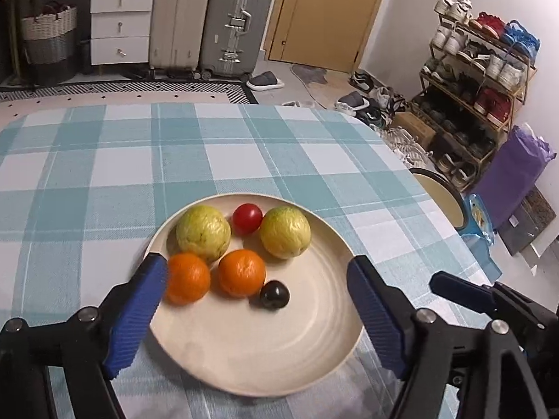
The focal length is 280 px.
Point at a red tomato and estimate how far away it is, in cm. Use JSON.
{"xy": [247, 218], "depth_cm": 29.5}
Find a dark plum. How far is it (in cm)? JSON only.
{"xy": [274, 294], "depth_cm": 24.0}
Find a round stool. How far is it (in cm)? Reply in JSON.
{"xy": [441, 197], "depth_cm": 82.8}
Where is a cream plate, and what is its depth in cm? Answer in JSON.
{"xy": [310, 352], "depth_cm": 22.0}
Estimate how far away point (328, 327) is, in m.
0.242
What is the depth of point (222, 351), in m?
0.211
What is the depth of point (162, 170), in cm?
36.1
